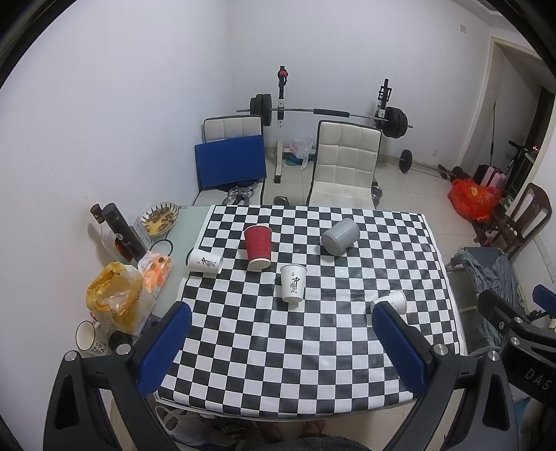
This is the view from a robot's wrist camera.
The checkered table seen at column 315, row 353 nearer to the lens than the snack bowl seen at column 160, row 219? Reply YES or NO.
YES.

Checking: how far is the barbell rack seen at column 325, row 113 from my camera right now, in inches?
73.3 in or so.

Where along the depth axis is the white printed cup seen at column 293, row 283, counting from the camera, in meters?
The white printed cup seen at column 293, row 283 sits about 0.564 m away.

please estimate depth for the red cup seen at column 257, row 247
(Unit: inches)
The camera is 25.2 in from the red cup seen at column 257, row 247.

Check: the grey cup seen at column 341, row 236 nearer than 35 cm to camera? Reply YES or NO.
NO.

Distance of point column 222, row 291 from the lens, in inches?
I'd estimate 24.2 in.

